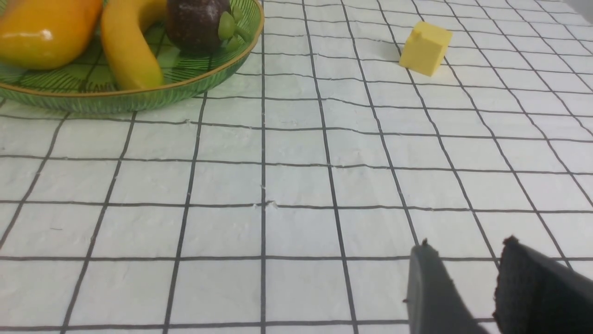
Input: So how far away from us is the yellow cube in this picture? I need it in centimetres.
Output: Approx. 40.0 cm.
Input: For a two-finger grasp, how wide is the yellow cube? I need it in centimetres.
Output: Approx. 3.9 cm.
